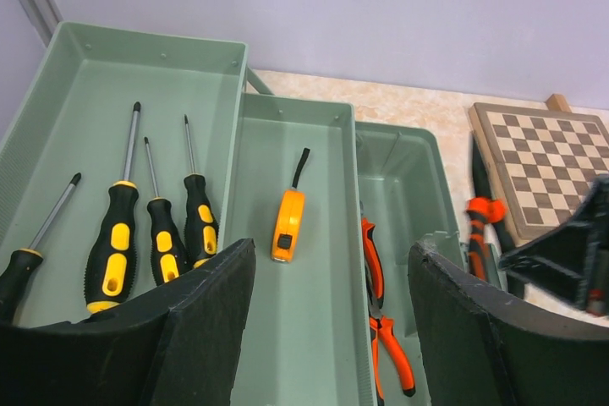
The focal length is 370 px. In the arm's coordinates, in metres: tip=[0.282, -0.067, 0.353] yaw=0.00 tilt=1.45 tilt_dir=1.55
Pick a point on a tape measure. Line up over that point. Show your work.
Tape measure: at (286, 234)
Where the gripper would land: (284, 351)
Offset right in the image ≈ -0.008 m
Offset up in the image ≈ 0.089 m
Image right, in the arm's axes = (cos(yaw), sin(yaw)) = (cos(0.00), sin(0.00)) = (1.000, 0.000)
Image up, in the arm's axes = (-sin(yaw), cos(yaw)) = (0.000, 1.000)
Move = offset right · image right + offset up · image up = -0.008 · (1.000, 0.000) + 0.089 · (0.000, 1.000) = (-0.008, 0.089) m
Target = tip + move = (0.282, -0.067) + (-0.008, 0.089) = (0.274, 0.022) m
Distance to move = √((-0.008)² + 0.089²) = 0.089 m
Lined up before the move (within 0.02 m)? 0.089 ≥ 0.02, so no
